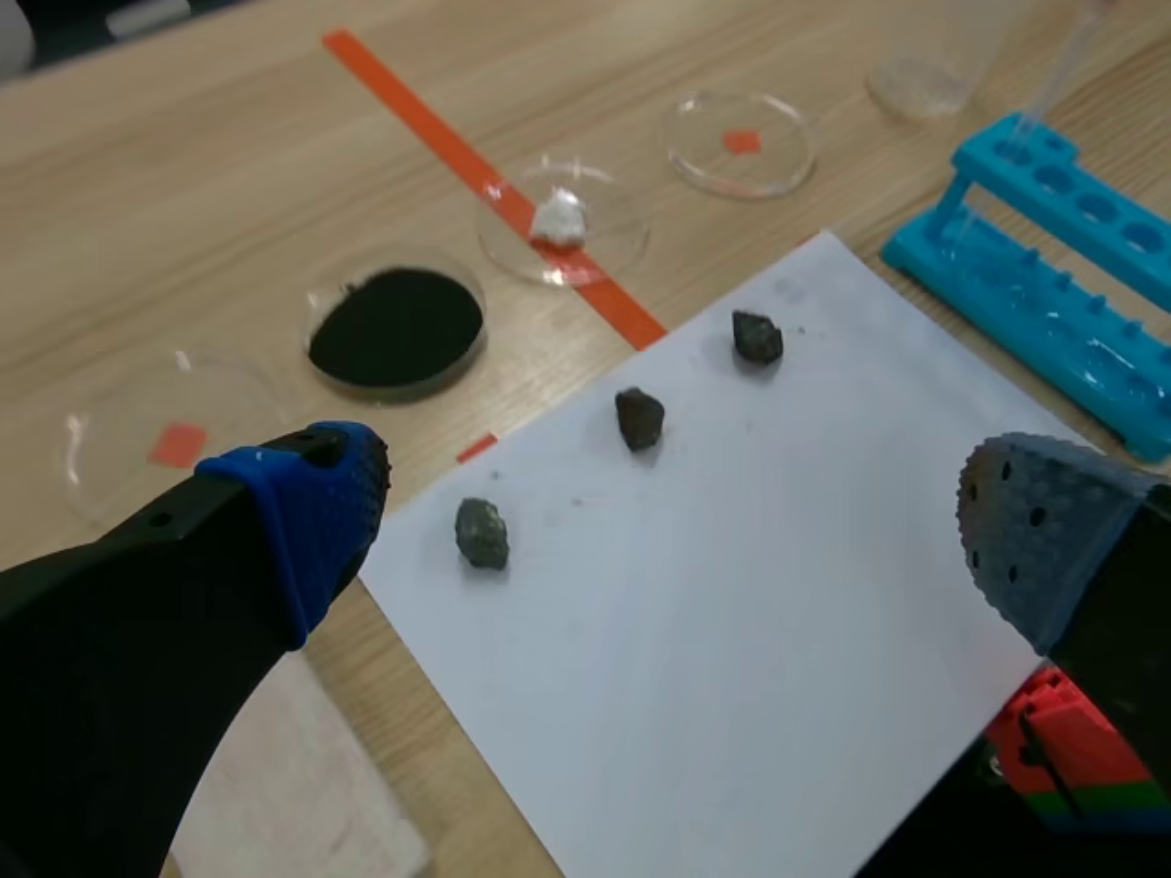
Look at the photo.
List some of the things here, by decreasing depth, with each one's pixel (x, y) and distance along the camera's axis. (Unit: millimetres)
1. clear petri dish: [736, 145]; 428 mm
2. clear plastic cup: [941, 52]; 424 mm
3. clear petri dish: [617, 233]; 389 mm
4. white powder: [560, 220]; 374 mm
5. blue test tube rack: [1069, 335]; 348 mm
6. clear petri dish: [386, 322]; 347 mm
7. black powder: [405, 326]; 346 mm
8. dark rock: [758, 339]; 334 mm
9. clear petri dish: [139, 438]; 313 mm
10. plastic pipette: [1043, 103]; 313 mm
11. dark rock: [639, 416]; 311 mm
12. white paper sheet: [716, 610]; 286 mm
13. dark rock: [480, 527]; 278 mm
14. red plastic part: [1076, 738]; 244 mm

